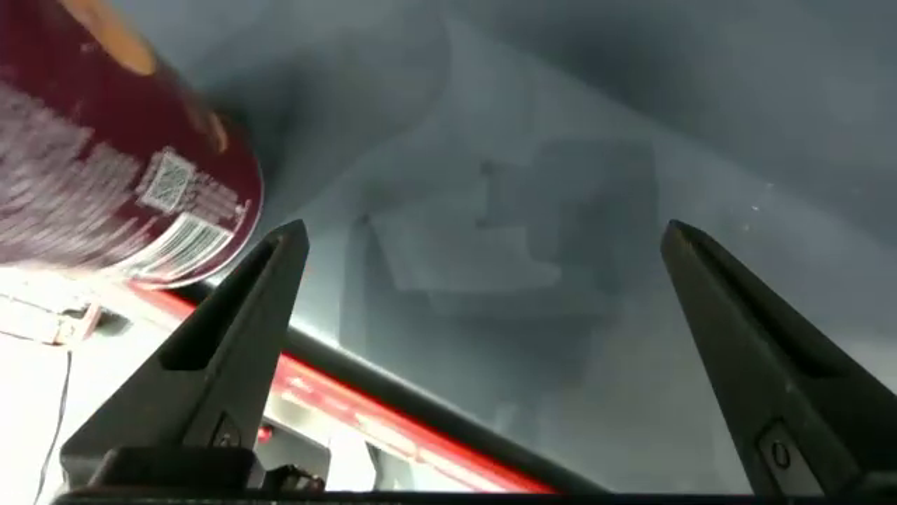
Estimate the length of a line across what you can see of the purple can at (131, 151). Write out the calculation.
Actual size ≈ 6.1 cm
Opposite edges: (131, 30), (131, 275)
Apparent size = 275 - 30 = 245 px
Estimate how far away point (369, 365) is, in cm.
16.1
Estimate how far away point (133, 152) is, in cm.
9.5
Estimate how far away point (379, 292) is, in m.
0.165
